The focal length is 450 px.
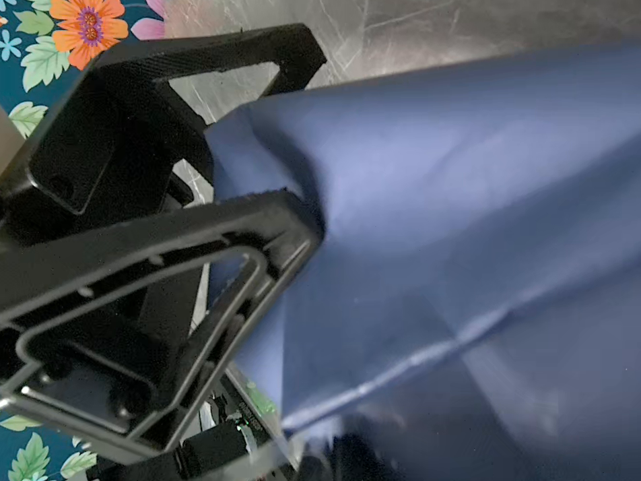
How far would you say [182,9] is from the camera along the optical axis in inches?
19.15

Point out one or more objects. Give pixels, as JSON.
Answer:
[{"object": "paper", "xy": [632, 231]}]

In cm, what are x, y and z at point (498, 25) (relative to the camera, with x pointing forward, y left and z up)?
(19.0, -7.9, 8.9)

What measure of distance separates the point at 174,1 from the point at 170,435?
50.0 centimetres

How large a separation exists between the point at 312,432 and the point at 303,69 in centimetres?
10.9

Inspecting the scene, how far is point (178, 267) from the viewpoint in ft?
0.325

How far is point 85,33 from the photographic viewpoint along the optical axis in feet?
1.881

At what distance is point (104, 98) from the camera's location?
0.160 meters

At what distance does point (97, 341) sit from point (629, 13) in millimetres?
192

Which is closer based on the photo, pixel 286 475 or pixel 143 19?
pixel 286 475

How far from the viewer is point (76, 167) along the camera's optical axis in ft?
0.467

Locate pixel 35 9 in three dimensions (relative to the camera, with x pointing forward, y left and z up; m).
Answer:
(0.538, 0.348, 0.266)

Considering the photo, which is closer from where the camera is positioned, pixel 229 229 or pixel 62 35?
pixel 229 229

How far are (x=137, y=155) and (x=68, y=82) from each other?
51.3cm

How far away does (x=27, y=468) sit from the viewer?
0.717m

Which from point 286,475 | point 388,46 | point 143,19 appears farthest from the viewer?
point 143,19

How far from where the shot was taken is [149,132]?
0.175 metres

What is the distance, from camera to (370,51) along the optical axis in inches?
10.14
